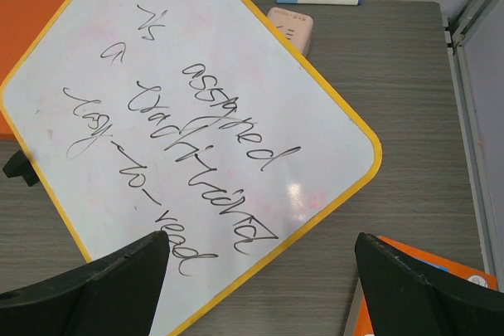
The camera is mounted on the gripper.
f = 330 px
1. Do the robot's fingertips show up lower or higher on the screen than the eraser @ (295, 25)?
Lower.
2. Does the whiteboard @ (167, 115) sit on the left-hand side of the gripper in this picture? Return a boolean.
True
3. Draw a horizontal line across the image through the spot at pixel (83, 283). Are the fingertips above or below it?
Above.
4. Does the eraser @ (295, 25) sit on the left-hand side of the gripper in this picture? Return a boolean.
False
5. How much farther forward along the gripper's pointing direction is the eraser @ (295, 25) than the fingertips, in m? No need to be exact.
Approx. 0.32 m.
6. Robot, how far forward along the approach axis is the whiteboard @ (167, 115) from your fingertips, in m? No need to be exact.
Approx. 0.17 m.
